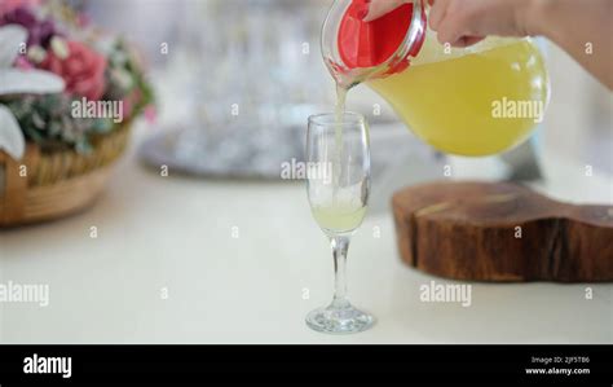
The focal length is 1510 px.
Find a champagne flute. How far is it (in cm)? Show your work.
Location: (338, 206)
Edge pixels: (338, 115), (340, 333)
Size in pixels = √((340 − 338)² + (333 − 115)²) = 218 px
Physical size ≈ 18.5 cm
Depth = focal length × physical size ÷ size in pixels = 1510 × 18.5 ÷ 218 = 128.1 cm
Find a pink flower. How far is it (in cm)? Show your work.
Location: (79, 70)
Edge pixels: (49, 51), (104, 87)
Size in pixels = √((104 − 49)² + (87 − 51)²) = 66 px
Physical size ≈ 6.7 cm
Depth = focal length × physical size ÷ size in pixels = 1510 × 6.7 ÷ 66 = 153.3 cm
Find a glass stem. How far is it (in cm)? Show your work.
Location: (339, 271)
Edge pixels: (338, 236), (340, 307)
Size in pixels = √((340 − 338)² + (307 − 236)²) = 71 px
Physical size ≈ 6.2 cm
Depth = focal length × physical size ÷ size in pixels = 1510 × 6.2 ÷ 71 = 131.9 cm
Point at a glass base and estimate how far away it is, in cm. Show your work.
Location: (339, 319)
Edge pixels: (307, 319), (374, 320)
Size in pixels = √((374 − 307)² + (320 − 319)²) = 67 px
Physical size ≈ 5.8 cm
Depth = focal length × physical size ÷ size in pixels = 1510 × 5.8 ÷ 67 = 130.7 cm
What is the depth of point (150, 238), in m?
1.54
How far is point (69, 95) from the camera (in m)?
1.54
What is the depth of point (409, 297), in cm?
137.4
